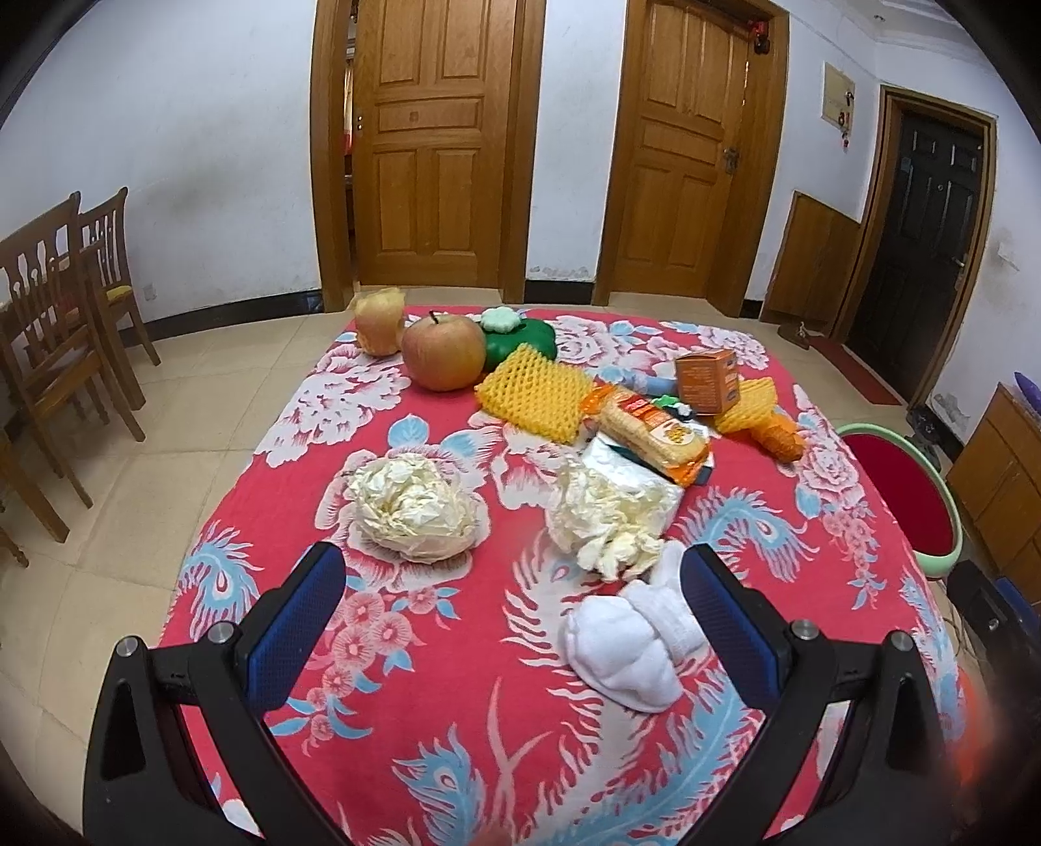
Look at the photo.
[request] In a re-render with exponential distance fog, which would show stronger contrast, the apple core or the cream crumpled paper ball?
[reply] The cream crumpled paper ball
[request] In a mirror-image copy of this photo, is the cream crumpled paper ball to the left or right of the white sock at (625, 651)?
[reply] Right
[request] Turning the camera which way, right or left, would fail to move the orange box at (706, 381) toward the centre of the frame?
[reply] Left
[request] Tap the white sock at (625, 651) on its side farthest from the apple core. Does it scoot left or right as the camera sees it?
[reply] Left
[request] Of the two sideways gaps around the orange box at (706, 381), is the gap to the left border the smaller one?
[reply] No
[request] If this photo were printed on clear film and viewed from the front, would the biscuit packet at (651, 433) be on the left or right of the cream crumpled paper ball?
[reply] Right
